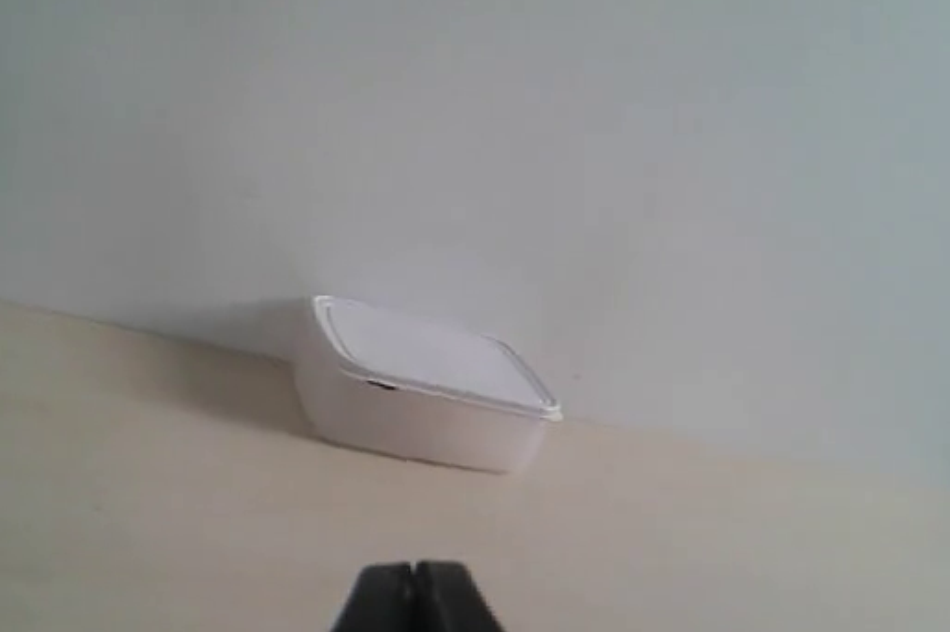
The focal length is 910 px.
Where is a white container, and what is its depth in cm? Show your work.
Position in the image: (396, 383)
Edges: (296, 360), (547, 422)
Size in pixels = √((547 − 296)² + (422 − 360)²) = 259 px
Actual size ≈ 18.8 cm
Distance from the camera = focal length × actual size ÷ size in pixels = 910 × 18.8 ÷ 259 = 66.1 cm
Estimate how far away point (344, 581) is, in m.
0.49
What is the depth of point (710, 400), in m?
0.86
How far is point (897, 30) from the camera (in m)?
0.71
